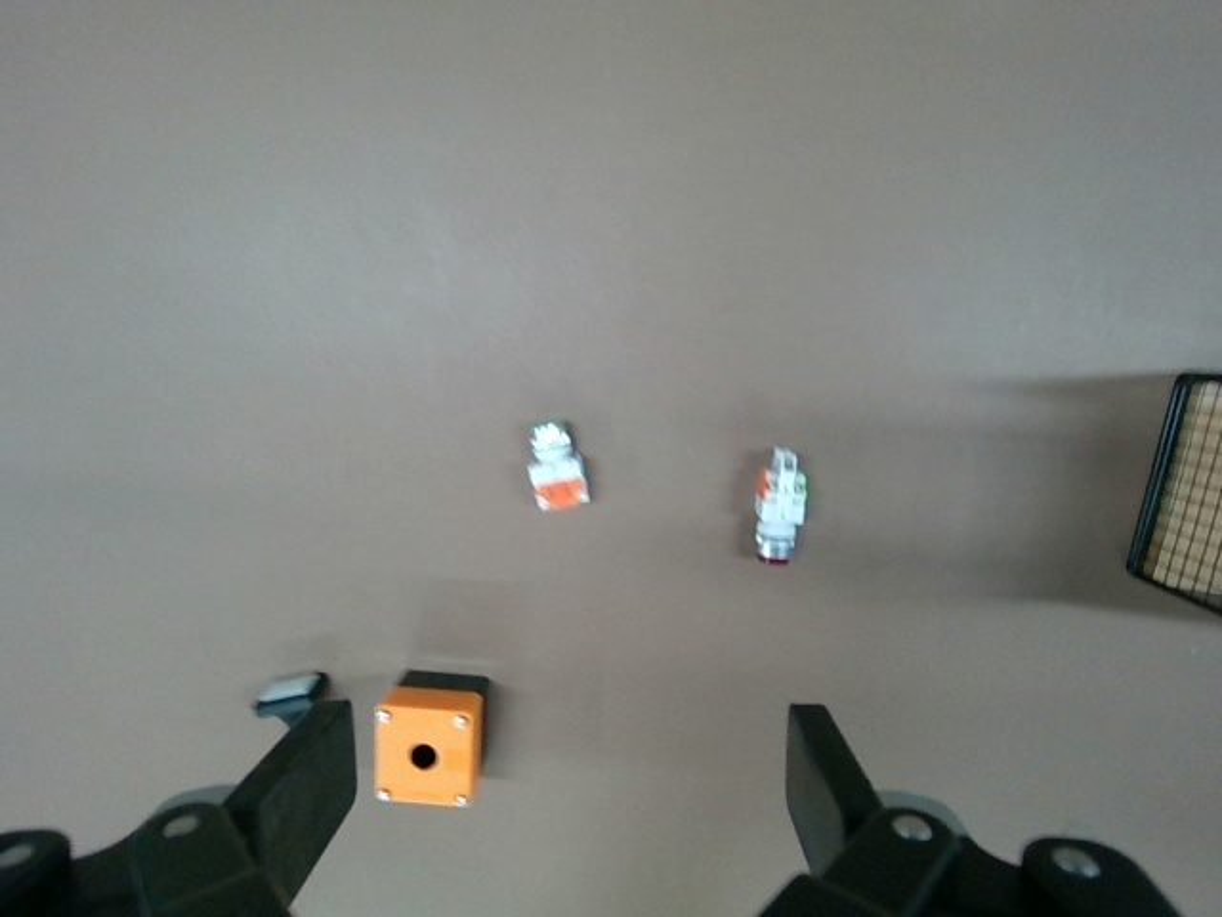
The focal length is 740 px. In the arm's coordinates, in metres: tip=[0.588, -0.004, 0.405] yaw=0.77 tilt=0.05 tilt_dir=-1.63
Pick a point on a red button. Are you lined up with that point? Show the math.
Red button: pixel (779, 507)
Where the gripper would land: (622, 483)
Gap right in the picture ≈ 0.114 m
Gap up in the picture ≈ -0.013 m
Picture right, in the arm's axes = (cos(yaw), sin(yaw)) = (cos(0.77), sin(0.77)) = (0.718, 0.696)
Picture up, in the arm's axes = (-sin(yaw), cos(yaw)) = (-0.696, 0.718)
Move = gap right × picture right + gap up × picture up = 0.114 × (0.718, 0.696) + (-0.013) × (-0.696, 0.718) = (0.091, 0.070) m
Goal = tip + move = (0.588, -0.004) + (0.091, 0.070) = (0.679, 0.066) m
Length of the move = √(0.091² + 0.070²) = 0.115 m
Lined up (within 0.02 m)? 0.115 ≥ 0.02, so no
